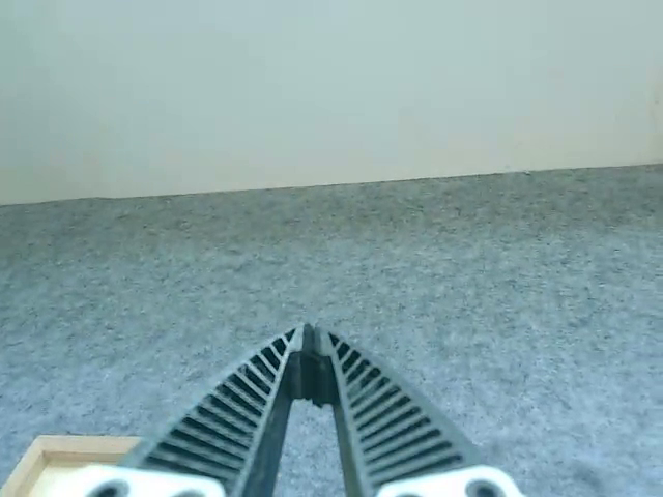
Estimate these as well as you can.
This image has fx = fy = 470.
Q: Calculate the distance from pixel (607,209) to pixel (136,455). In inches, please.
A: 14.9
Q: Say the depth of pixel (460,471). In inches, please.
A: 3.0
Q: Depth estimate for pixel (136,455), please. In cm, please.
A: 7.9
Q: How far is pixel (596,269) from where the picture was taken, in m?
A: 0.308
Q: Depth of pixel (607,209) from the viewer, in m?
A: 0.365
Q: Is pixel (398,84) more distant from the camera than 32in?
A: Nope
